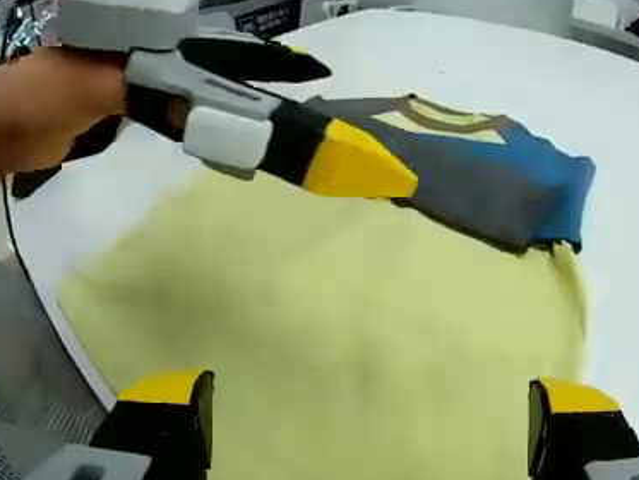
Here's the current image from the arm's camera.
1. What is the Euclidean distance between the template at x=355, y=335 and point x=182, y=62? A rough figure will do.
170 mm
2. How far back from the lens is the template at x=355, y=335? A rough figure will do.
207 mm
3. Need the closer of the garment at x=516, y=189 and point x=182, y=62 to the camera.
point x=182, y=62
4. Which is at a greater distance from the camera, point x=408, y=24 or point x=622, y=74?
point x=408, y=24
5. In this picture, how far from the camera is point x=276, y=252? A rough figure will do.
263 mm
6. How far away from the viewer does point x=629, y=122 sit? A rough figure will do.
365 mm
7. Which one is more distant from the lens: point x=95, y=64 or point x=442, y=74?
point x=442, y=74
